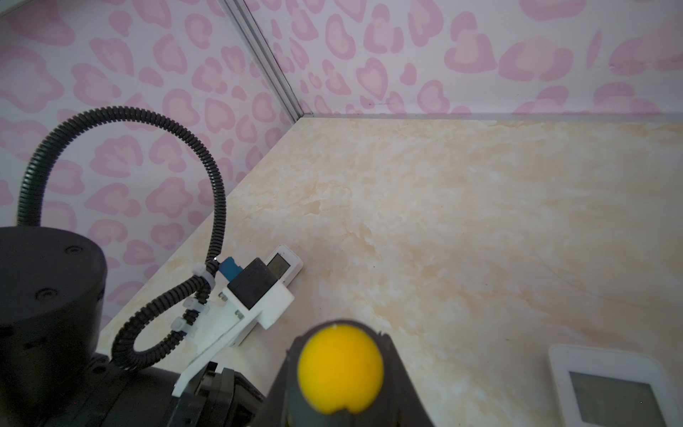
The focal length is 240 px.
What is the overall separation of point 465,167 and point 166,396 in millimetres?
358

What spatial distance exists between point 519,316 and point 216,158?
25.35 inches

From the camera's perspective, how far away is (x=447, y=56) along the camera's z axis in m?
0.358

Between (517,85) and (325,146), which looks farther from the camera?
(325,146)

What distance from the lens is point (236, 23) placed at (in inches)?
21.40

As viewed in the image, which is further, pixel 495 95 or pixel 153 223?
pixel 153 223

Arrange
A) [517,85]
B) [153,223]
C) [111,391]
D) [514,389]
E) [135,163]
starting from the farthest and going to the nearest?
[153,223] > [135,163] > [517,85] > [514,389] > [111,391]

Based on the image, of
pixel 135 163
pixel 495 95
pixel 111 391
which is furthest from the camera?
pixel 135 163

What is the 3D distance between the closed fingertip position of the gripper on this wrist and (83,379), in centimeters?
15.3

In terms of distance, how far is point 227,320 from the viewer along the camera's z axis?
0.571 feet

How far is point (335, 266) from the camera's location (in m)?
0.309

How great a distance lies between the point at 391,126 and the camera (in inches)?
17.38

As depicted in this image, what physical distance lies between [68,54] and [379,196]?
0.562 m

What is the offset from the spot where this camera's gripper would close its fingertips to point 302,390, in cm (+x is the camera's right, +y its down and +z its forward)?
(-0.8, -0.8, -3.4)

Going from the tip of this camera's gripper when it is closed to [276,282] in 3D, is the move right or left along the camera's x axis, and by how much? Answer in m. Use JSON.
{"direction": "left", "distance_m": 0.048}

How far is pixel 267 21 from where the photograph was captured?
528 mm

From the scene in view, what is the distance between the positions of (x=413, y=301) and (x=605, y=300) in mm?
144

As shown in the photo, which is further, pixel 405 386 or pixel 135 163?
pixel 135 163

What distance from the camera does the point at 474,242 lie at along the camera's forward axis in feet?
0.828

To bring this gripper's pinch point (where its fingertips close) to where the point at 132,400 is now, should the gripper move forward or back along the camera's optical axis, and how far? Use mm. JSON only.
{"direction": "forward", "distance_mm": 43}

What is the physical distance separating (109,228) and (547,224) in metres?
0.721

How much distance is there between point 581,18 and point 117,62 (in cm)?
69.5

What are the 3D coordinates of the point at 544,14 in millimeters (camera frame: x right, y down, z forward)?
(230, -210, 268)

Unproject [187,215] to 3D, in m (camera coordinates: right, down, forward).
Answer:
(-0.371, 0.002, 0.582)

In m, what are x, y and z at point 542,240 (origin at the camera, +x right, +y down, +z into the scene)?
(0.193, 0.023, 0.227)

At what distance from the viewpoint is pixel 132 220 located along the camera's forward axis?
0.510 meters

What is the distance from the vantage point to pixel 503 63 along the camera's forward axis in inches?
12.68
